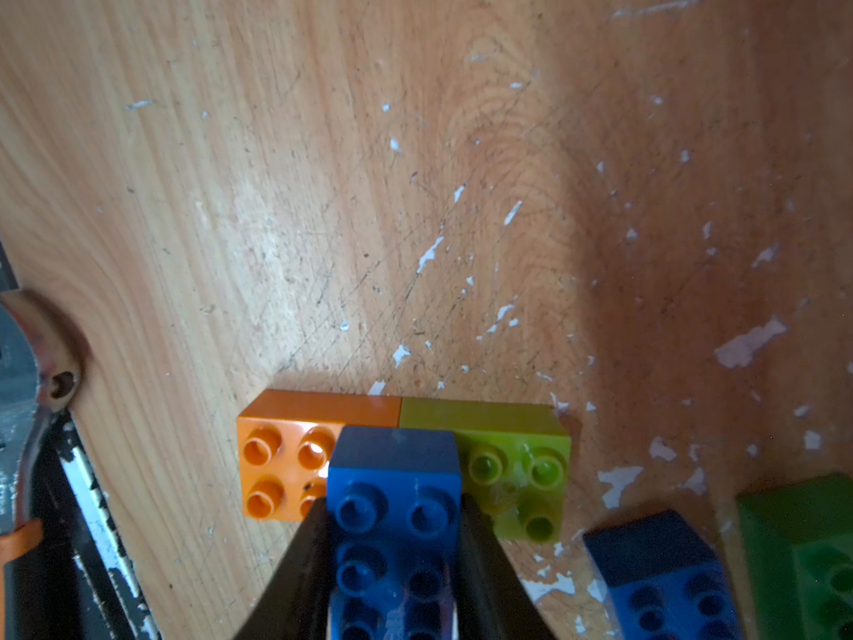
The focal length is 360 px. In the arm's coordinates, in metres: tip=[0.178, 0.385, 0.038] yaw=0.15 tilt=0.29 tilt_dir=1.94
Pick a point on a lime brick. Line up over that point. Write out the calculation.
Lime brick: at (516, 473)
Where the gripper would land: (402, 458)
Offset right in the picture ≈ 0.033 m
Offset up in the picture ≈ 0.006 m (as if seen from straight overhead; perspective puts the point's pixel below the landing spot)
Picture right, in the arm's axes = (cos(yaw), sin(yaw)) = (cos(0.15), sin(0.15)) = (0.989, 0.149)
Picture up, in the arm's axes = (-sin(yaw), cos(yaw)) = (-0.149, 0.989)
Move = offset right · picture right + offset up · picture up = 0.033 · (0.989, 0.149) + 0.006 · (-0.149, 0.989) = (0.032, 0.011) m
Target = tip + move = (0.178, 0.385) + (0.032, 0.011) = (0.210, 0.396) m
Length of the move = √(0.032² + 0.011²) = 0.034 m
Lined up before the move (within 0.02 m)? 0.034 ≥ 0.02, so no
